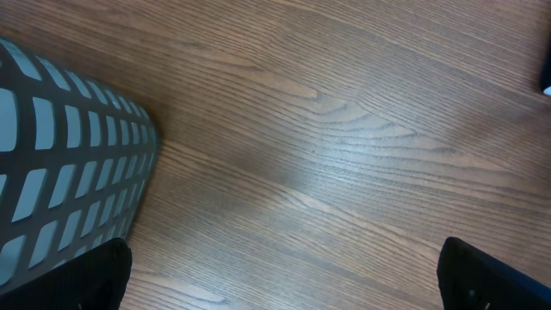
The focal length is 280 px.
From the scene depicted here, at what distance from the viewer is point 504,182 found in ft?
1.141

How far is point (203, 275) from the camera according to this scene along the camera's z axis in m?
0.354

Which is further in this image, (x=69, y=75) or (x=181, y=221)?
(x=181, y=221)

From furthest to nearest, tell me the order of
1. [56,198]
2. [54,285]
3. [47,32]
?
[47,32]
[56,198]
[54,285]

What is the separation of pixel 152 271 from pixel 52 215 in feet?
0.748

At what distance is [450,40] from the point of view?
338mm

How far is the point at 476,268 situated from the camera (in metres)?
0.077

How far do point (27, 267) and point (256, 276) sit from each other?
248 mm

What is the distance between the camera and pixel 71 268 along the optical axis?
7.1cm

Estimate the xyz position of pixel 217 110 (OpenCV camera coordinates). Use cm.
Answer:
(-7.3, -5.6, 34.1)

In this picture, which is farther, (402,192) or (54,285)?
(402,192)

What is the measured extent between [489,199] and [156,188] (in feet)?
1.372

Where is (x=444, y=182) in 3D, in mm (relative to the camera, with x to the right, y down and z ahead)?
(209, 33, 348)

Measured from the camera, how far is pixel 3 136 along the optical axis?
0.371ft

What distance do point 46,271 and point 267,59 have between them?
0.931 feet

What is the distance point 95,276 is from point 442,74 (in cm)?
38.9

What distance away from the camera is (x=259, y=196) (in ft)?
1.141

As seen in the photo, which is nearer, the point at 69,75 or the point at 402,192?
the point at 69,75

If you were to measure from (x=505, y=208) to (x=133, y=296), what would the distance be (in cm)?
48.8

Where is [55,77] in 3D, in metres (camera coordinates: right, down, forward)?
(-0.125, -0.045, 0.156)

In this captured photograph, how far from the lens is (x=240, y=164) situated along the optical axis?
34.5cm

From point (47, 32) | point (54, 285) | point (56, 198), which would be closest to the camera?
point (54, 285)

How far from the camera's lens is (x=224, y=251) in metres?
0.352
